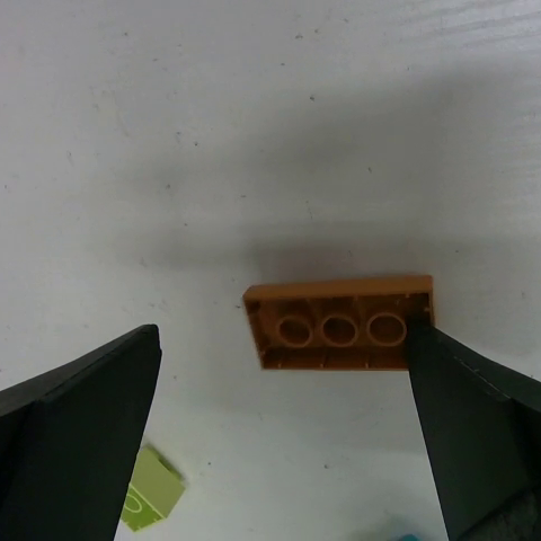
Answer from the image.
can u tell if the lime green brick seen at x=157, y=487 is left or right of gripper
left
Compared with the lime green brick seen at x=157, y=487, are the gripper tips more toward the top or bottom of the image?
top
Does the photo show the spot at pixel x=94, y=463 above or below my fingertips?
below
